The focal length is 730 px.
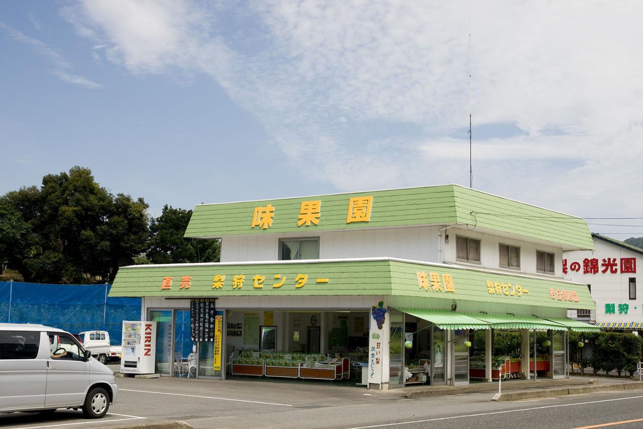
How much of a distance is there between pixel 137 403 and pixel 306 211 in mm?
11714

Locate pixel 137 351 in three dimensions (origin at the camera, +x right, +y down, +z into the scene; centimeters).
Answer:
(-699, 522, 2759)

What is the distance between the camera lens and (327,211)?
27859mm

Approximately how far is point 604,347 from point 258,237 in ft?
61.2

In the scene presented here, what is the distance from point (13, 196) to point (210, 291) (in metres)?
31.4

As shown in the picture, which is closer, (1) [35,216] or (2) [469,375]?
(2) [469,375]

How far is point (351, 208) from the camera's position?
2747cm

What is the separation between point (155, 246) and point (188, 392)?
108 ft

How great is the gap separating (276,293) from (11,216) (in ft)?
105

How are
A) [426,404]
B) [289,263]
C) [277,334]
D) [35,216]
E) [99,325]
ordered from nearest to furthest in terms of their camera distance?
1. [426,404]
2. [289,263]
3. [277,334]
4. [99,325]
5. [35,216]

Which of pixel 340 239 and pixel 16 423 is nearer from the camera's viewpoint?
pixel 16 423

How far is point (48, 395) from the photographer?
14203 mm

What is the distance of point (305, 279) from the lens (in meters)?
23.8

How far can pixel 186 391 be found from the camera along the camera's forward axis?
22.1 meters

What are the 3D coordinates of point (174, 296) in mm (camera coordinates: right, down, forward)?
(-5448, 3026, 26797)

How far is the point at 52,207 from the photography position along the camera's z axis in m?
50.7

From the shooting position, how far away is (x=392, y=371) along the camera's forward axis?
76.3 feet

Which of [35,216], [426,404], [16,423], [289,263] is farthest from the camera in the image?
[35,216]

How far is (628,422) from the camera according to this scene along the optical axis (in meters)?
14.8

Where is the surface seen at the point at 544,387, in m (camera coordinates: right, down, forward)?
(8.20, 6.34, 26.62)

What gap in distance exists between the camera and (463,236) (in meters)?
27.3

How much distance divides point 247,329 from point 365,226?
22.7ft
